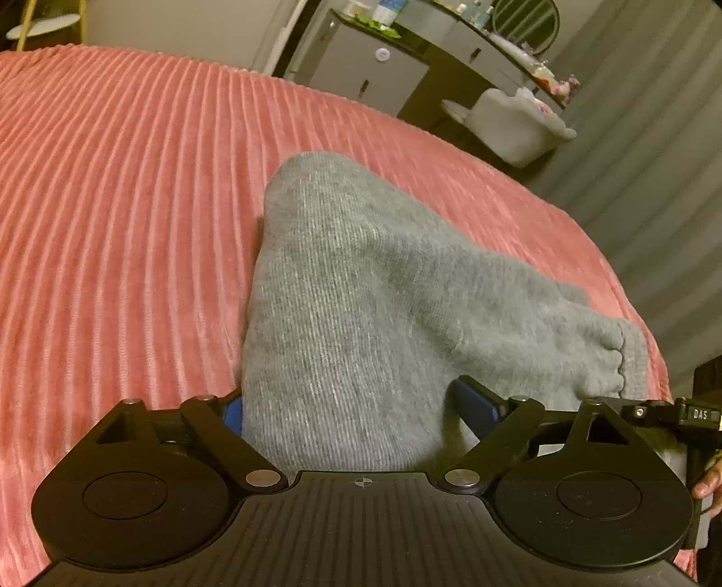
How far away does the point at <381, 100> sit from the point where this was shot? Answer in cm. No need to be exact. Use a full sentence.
The point at <381, 100> appears at a camera distance of 118 centimetres.
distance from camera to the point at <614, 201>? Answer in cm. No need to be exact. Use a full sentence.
From the viewpoint of this photo, the point at <614, 201> is 114 centimetres away.
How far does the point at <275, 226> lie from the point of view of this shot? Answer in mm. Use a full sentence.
The range from the camera to the point at <275, 226> is 148 millimetres.
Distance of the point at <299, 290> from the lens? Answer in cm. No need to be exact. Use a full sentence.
In this image, the depth of the point at <299, 290> is roughly 13 centimetres.
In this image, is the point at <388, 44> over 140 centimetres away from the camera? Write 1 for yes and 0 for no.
0
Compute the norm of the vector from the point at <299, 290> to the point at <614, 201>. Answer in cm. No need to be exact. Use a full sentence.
The vector from the point at <299, 290> to the point at <614, 201> has a length of 159 centimetres.
